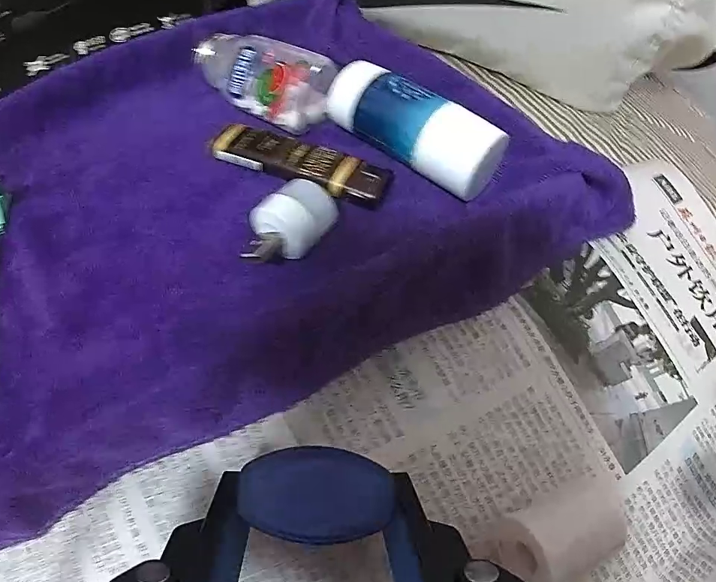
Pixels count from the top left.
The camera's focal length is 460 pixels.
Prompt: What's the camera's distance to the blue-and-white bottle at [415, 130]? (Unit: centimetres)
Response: 18.3 centimeters, roughly.

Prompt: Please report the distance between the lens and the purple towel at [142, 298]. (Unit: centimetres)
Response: About 15.4 centimeters.

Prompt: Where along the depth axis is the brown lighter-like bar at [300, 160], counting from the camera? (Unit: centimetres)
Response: Depth: 18.9 centimeters.

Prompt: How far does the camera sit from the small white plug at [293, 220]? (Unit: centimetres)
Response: Maybe 15.6 centimeters.

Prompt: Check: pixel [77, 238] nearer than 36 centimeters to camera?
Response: Yep.

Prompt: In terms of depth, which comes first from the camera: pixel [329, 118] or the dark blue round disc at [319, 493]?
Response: The dark blue round disc at [319, 493] is closer to the camera.

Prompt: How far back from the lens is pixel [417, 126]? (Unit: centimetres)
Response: That's 18.2 centimeters.

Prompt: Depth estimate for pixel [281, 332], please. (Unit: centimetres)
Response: Depth: 11.6 centimeters.

